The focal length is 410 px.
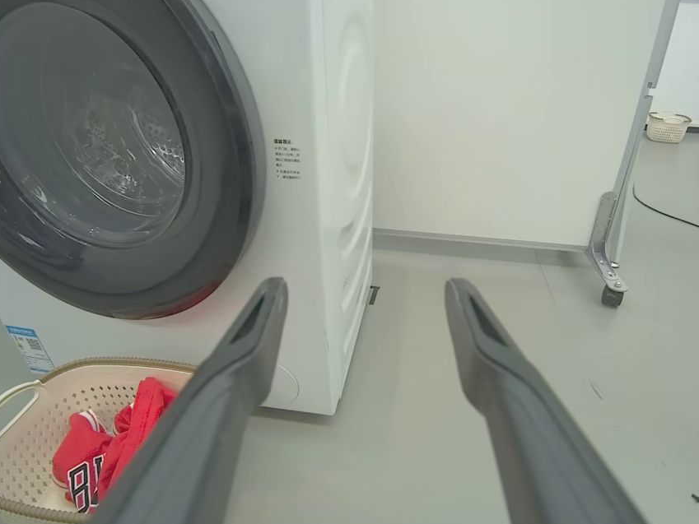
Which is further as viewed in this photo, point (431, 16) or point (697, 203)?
point (697, 203)

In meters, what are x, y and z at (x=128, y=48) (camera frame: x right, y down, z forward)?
(-0.240, -0.233, 0.443)

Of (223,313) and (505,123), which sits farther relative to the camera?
(505,123)

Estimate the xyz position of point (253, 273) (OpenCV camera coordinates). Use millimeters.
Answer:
(-125, 16, 526)

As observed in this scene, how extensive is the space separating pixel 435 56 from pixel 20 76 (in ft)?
2.632

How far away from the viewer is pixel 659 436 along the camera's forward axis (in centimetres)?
57.8

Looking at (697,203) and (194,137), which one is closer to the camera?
(194,137)

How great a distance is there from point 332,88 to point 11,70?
1.395ft

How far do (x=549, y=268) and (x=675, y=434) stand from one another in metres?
0.533

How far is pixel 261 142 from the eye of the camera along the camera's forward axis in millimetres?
445

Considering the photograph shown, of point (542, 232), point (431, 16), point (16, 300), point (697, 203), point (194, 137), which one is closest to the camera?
point (194, 137)

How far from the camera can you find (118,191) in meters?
0.559

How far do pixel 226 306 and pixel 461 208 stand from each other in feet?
2.444

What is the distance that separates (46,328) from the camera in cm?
65.8

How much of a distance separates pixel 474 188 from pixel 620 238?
0.402 meters

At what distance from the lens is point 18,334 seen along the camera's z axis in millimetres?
688

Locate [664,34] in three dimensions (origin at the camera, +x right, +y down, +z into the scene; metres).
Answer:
(0.711, -0.515, 0.901)

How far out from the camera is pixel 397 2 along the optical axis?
0.925 m

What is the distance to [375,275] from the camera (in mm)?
1063

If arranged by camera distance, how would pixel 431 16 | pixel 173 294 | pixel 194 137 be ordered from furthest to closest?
pixel 431 16, pixel 173 294, pixel 194 137

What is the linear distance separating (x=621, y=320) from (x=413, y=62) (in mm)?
745

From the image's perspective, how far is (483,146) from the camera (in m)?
1.020

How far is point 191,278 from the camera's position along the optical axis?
0.511 meters
